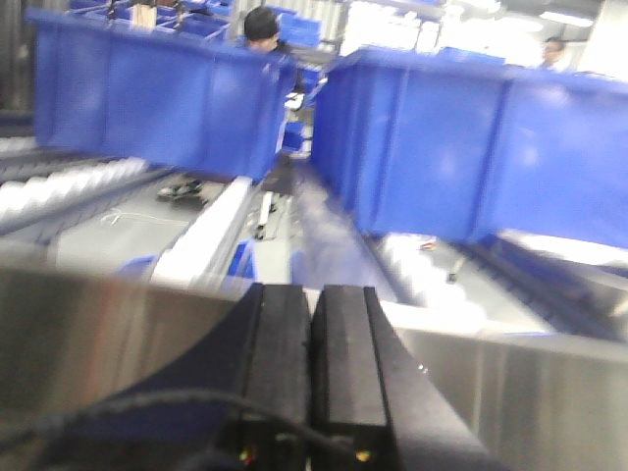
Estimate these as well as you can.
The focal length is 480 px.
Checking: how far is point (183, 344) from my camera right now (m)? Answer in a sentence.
The range from the camera to point (183, 344) is 0.18 m.
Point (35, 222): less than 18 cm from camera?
No
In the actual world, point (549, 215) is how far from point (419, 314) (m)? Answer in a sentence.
Point (419, 314) lies at a distance from point (549, 215) of about 0.35 m.
